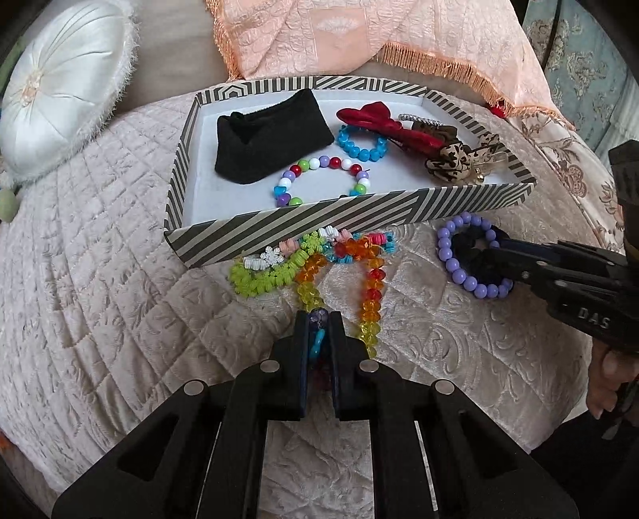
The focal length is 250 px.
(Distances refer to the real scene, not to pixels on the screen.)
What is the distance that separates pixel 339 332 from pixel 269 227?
64 mm

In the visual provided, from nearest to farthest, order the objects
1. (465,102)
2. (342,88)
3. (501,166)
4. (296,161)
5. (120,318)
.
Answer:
1. (120,318)
2. (296,161)
3. (501,166)
4. (342,88)
5. (465,102)

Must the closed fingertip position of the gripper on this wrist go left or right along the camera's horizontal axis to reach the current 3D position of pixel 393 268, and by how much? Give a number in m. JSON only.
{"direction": "right", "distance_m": 0.048}

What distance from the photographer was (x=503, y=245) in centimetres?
14.3

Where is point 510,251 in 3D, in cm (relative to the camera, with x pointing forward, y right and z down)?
(12.4, 12.7, -0.7)

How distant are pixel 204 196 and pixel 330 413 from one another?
0.545 feet

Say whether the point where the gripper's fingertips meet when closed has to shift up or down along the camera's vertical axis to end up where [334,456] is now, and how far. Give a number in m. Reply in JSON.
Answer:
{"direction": "down", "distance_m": 0.058}

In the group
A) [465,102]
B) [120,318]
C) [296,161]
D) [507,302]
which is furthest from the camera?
[465,102]

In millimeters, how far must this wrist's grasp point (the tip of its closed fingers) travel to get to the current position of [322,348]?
20

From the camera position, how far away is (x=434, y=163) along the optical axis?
0.169 metres

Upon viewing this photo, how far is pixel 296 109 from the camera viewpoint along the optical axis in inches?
6.60

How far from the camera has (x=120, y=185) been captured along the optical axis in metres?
0.184

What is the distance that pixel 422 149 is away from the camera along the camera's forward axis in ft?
0.563

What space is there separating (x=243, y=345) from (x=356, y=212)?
0.093 metres

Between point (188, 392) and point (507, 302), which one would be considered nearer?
point (188, 392)

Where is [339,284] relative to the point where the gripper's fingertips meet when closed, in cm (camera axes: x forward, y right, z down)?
(0.7, 1.3, -2.2)

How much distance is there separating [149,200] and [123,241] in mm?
45

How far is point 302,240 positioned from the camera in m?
0.138

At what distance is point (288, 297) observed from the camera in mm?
132

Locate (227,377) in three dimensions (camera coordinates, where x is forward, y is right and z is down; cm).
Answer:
(10.5, -4.3, 5.6)

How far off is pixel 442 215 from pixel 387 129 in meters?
0.095

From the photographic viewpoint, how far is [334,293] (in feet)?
0.442

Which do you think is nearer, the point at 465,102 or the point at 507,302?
the point at 507,302

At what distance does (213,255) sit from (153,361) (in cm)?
7.0

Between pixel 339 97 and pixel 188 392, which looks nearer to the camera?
pixel 188 392

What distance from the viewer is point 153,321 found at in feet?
0.379

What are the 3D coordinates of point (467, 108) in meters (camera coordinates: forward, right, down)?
(0.349, 0.300, -0.304)
